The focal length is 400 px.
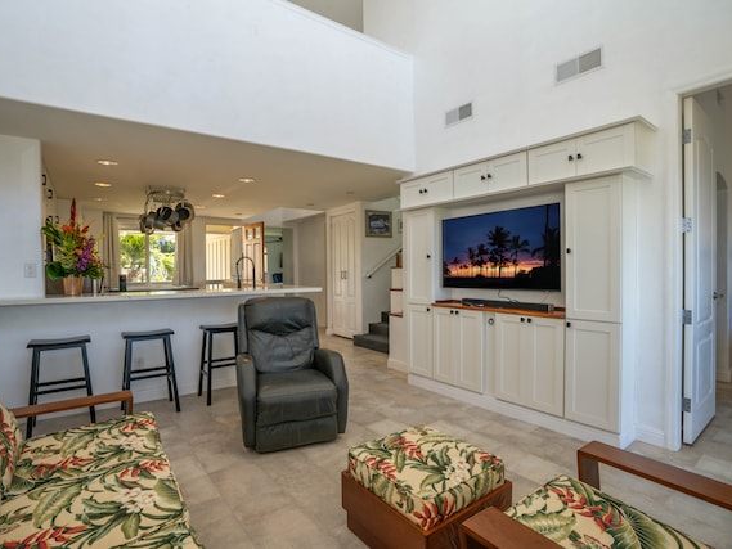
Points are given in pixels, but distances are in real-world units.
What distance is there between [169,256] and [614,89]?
7909 mm

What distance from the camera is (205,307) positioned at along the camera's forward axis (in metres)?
4.34

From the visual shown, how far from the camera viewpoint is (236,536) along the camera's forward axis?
1919mm

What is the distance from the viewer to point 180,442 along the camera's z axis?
2940 mm

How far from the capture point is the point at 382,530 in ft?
5.66

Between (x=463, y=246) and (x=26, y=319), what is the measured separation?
4.05m

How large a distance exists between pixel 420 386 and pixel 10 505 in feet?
11.6

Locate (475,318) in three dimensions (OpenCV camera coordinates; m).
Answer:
(1.02, 0.41, 3.78)

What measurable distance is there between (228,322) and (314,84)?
268cm

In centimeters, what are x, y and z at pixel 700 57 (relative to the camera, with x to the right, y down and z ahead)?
(219, -142, 268)

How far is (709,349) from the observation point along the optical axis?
10.5 feet

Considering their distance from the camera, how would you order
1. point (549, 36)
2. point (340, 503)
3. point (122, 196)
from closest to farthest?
point (340, 503) → point (549, 36) → point (122, 196)

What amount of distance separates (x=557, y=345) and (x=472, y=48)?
2.98 meters

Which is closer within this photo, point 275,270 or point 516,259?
point 516,259

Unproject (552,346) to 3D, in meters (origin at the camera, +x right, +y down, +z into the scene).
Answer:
(1.48, 0.57, 3.22)

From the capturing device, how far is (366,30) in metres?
5.38

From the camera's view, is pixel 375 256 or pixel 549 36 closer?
pixel 549 36

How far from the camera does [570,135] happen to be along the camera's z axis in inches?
118

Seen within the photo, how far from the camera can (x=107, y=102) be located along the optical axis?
2792 millimetres

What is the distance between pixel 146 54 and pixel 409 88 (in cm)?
280

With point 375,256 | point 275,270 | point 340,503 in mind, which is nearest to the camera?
point 340,503

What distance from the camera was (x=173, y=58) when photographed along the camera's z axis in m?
3.06
